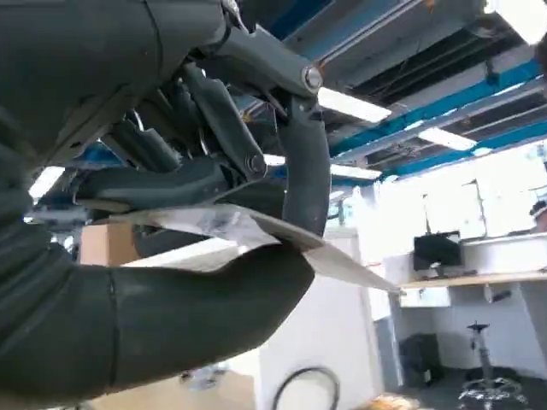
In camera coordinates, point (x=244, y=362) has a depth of 71.2 centimeters.
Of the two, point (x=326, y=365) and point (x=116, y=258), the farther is point (x=116, y=258).
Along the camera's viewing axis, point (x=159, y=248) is 63.6 centimeters out.
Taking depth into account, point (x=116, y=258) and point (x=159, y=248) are 23.8 centimeters apart.
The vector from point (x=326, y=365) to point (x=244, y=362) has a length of 28.1 centimeters.
